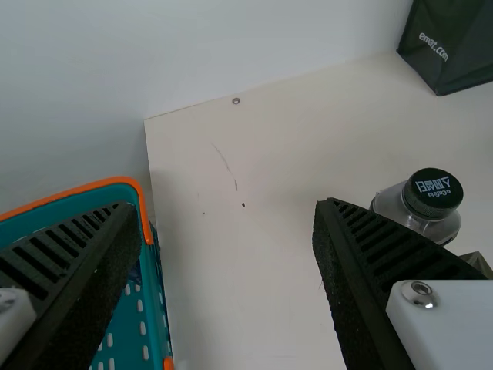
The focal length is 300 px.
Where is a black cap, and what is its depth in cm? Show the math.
Pixel: (432, 193)
Edge pixels: (413, 212), (451, 174)
Span in pixels = √((451 − 413)² + (212 − 174)²) = 54 px
True span ≈ 4.1 cm
Depth = focal length × true span ÷ span in pixels = 300 × 4.1 ÷ 54 = 22.8 cm
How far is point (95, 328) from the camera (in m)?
0.083
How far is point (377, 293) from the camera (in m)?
0.074
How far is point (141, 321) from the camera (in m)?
0.498
